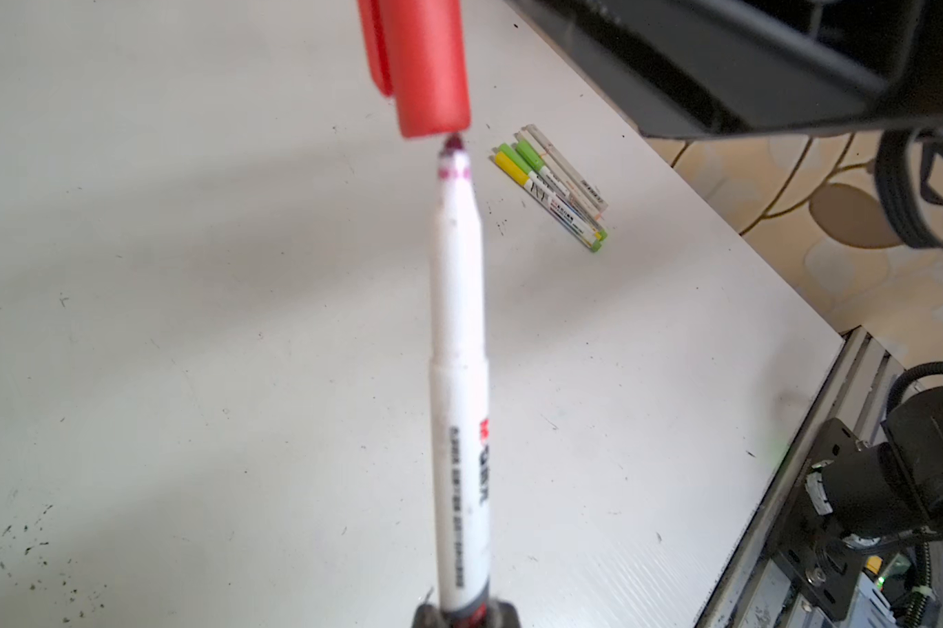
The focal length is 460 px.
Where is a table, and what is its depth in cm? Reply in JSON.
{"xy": [94, 315], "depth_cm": 27.3}
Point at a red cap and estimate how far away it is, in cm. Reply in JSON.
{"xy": [422, 50], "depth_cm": 6.2}
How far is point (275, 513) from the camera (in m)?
0.257
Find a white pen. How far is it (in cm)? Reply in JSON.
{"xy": [457, 385], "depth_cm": 8.3}
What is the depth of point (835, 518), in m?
0.384
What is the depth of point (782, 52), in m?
0.067
